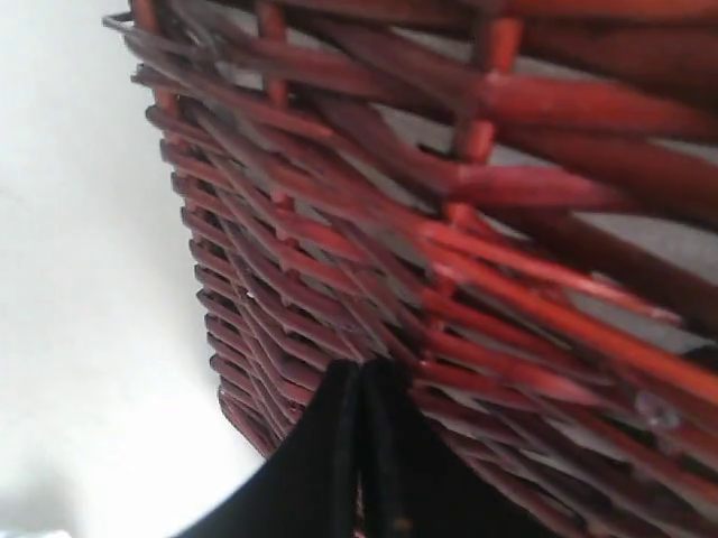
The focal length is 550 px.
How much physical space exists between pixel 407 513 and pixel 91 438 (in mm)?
266

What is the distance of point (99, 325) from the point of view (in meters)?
0.329

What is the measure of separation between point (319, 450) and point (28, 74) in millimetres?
552

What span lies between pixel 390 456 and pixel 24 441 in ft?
0.889

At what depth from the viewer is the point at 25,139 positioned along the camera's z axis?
44.5cm

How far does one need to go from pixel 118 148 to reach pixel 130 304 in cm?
16.3

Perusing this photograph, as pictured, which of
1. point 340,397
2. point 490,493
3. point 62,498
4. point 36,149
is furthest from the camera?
point 36,149

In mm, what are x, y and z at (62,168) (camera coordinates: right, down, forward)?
(-224, -60, 424)

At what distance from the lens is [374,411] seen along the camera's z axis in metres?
0.094

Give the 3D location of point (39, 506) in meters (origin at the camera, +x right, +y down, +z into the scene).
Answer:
(-0.147, 0.120, 0.258)

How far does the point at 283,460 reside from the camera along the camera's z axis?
0.078 metres

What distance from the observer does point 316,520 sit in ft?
0.208

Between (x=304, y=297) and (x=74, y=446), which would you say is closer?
(x=304, y=297)

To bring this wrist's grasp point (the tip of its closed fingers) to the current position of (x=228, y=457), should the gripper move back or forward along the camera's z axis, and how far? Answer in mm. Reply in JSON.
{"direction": "forward", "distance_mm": 158}

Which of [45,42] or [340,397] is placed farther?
[45,42]

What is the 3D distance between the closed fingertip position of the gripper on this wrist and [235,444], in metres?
0.187

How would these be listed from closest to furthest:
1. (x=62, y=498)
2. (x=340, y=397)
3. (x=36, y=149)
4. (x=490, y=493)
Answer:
(x=490, y=493) < (x=340, y=397) < (x=62, y=498) < (x=36, y=149)

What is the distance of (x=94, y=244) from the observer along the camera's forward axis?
0.373 m

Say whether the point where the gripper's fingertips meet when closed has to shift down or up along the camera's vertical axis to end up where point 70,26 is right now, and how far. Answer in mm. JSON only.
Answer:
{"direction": "up", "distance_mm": 261}

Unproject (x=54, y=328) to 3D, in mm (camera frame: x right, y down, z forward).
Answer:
(-177, 47, 326)

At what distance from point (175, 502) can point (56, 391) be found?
0.094 metres

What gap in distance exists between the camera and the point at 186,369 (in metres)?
0.311

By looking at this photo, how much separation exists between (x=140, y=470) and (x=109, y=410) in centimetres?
3.9

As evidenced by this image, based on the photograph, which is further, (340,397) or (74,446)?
(74,446)

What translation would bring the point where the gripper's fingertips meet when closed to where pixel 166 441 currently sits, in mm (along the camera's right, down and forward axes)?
(-96, 66, 163)

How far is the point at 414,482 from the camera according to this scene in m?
0.073

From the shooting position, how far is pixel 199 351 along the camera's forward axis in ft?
1.049
